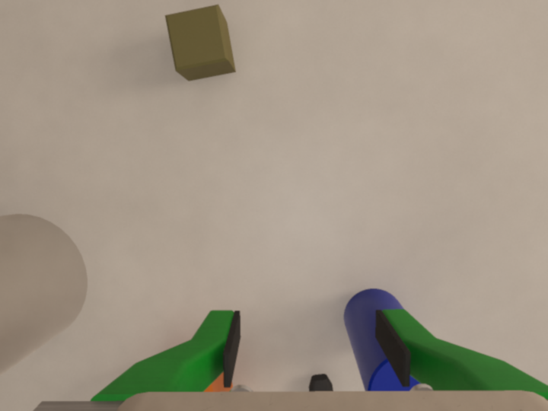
The fingertips would come level with the block at (200, 43) after a forward move of 83 millimetres.
Viewed through the wrist-mounted camera, the block at (200, 43) is displaced vertically from the gripper's boresight by 113 millimetres up.
The sideways correction needed to align the end effector with the block at (200, 43) is 49 millimetres left.
The TCP must translate sideways to align with the spot at (464, 256), by 100 millimetres right.
To bring the tool in line with the spot at (154, 243), nudge it left.
Seen from the wrist camera, the spot at (78, 348) is offset from the fingertips by 135 millimetres left.
Along the tool axis, the spot at (464, 256) sits beyond the tool tip by 102 millimetres.
In the eye-in-hand camera, the up/down gap between the gripper's aim and the spot at (154, 243) is 3 millimetres up.
